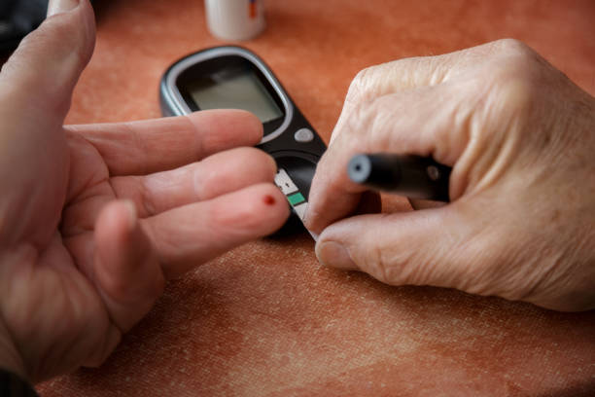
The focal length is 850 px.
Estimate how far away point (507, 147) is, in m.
0.29
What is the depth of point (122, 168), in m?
0.34
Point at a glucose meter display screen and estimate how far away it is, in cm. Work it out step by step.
Pixel: (235, 93)
Edges: (192, 84), (282, 112)
Apparent size = √((282 - 192)² + (112 - 84)²) = 94 px
Physical size ≈ 4.3 cm
Distance from the camera = focal length · physical size / apparent size = 850 · 4.3 / 94 = 38.9 cm
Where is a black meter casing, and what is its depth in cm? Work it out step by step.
Pixel: (253, 96)
Edges: (189, 55), (313, 174)
Apparent size = √((313 - 189)² + (174 - 55)²) = 172 px
Physical size ≈ 7.7 cm
Distance from the camera = focal length · physical size / apparent size = 850 · 7.7 / 172 = 38.1 cm
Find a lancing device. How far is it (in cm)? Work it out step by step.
Pixel: (402, 175)
Edges: (347, 165), (447, 183)
Apparent size = √((447 - 347)² + (183 - 165)²) = 102 px
Physical size ≈ 3.4 cm
Distance from the camera = focal length · physical size / apparent size = 850 · 3.4 / 102 = 28.3 cm
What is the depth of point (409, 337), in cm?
32.1
